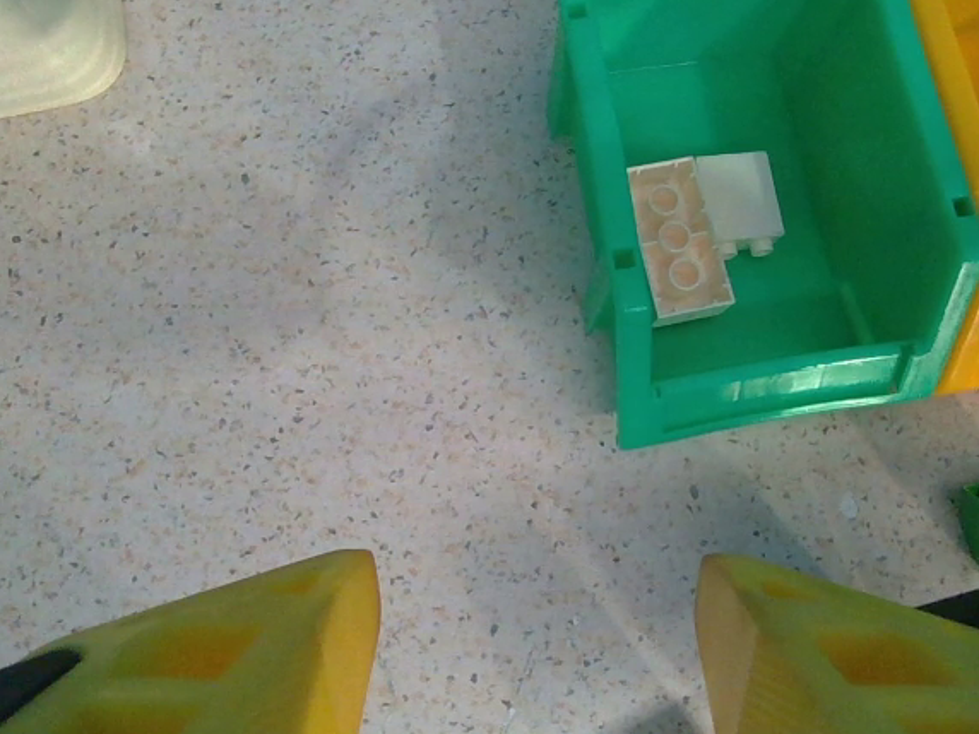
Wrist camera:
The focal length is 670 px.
The physical length of the white lego @ (735, 182) comes to roughly 4.3 cm.
In this image, the depth of the white lego @ (735, 182) is roughly 27.6 cm.
